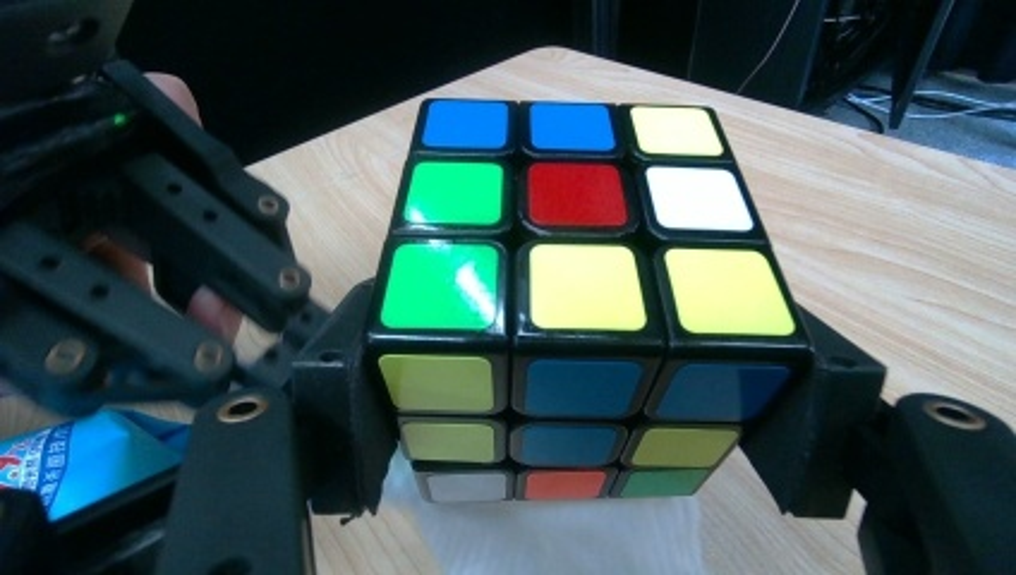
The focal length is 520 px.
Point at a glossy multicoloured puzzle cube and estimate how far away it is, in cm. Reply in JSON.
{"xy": [588, 339], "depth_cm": 5.9}
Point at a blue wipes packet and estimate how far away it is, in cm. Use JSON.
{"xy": [87, 458], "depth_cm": 14.4}
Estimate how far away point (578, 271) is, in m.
0.065
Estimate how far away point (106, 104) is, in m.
0.114
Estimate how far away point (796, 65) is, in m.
1.297
